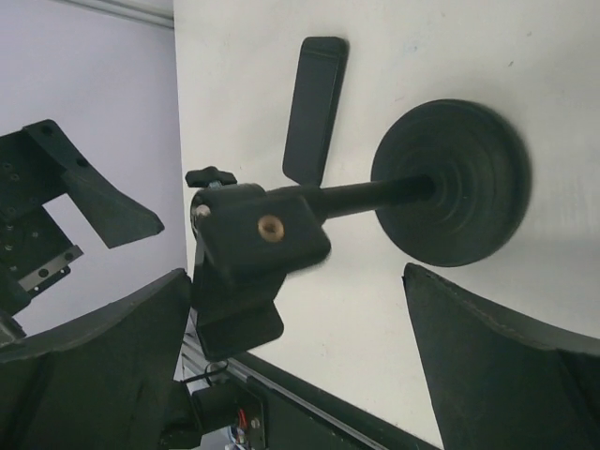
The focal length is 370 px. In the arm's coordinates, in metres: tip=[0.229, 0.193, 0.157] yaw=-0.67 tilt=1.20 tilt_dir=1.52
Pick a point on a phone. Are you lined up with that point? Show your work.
Phone: pixel (323, 55)
Going straight down, the gripper lands at: (473, 255)
Gap right in the image ≈ -0.156 m
Gap up in the image ≈ 0.179 m
Image right, in the arm's axes = (cos(yaw), sin(yaw)) = (cos(-0.67), sin(-0.67)) = (0.784, -0.621)
Image up, in the arm's axes = (-sin(yaw), cos(yaw)) = (0.621, 0.784)
Move = gap right * image right + gap up * image up = -0.156 * (0.784, -0.621) + 0.179 * (0.621, 0.784) = (-0.011, 0.237) m
Goal = tip + move = (0.229, 0.193) + (-0.011, 0.237) = (0.218, 0.430) m
Distance to move = sqrt((-0.011)^2 + 0.237^2) = 0.237 m
Lined up (within 0.02 m)? 0.237 >= 0.02, so no
